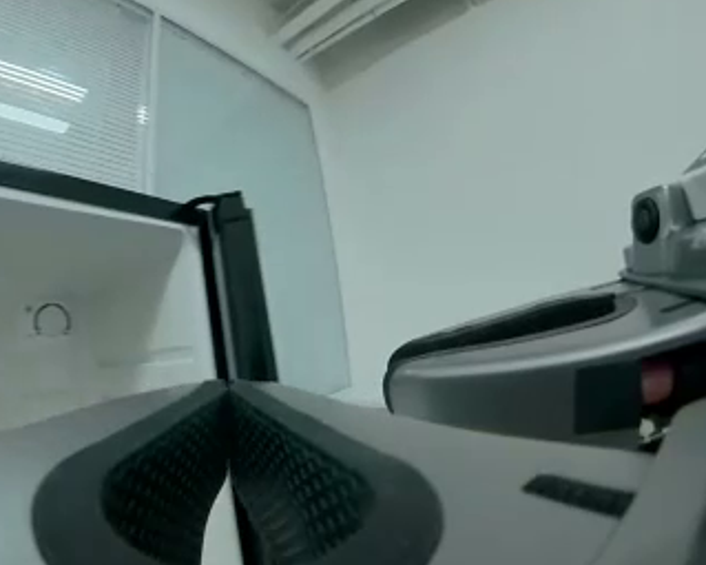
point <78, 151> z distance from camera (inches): 25.5
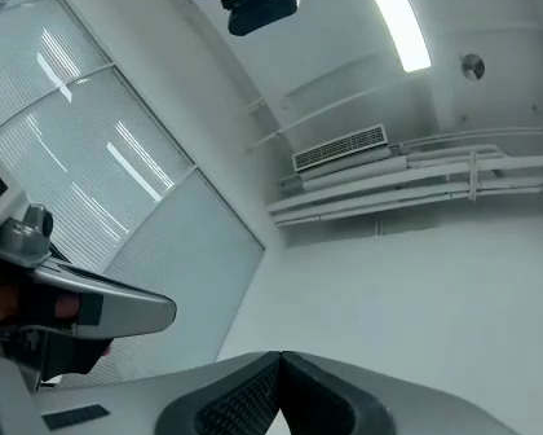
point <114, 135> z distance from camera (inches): 44.2
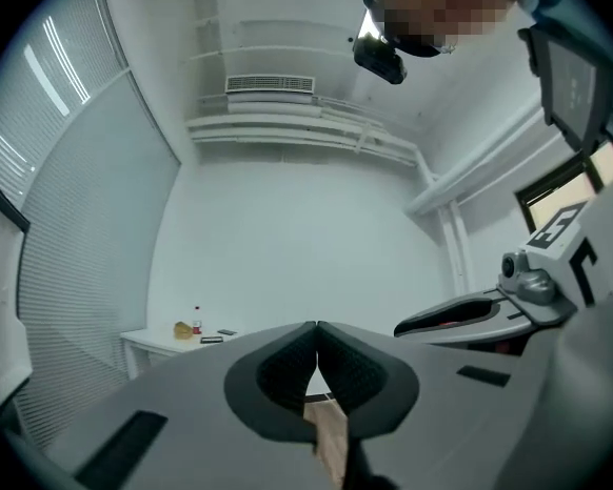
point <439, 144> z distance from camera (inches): 61.2
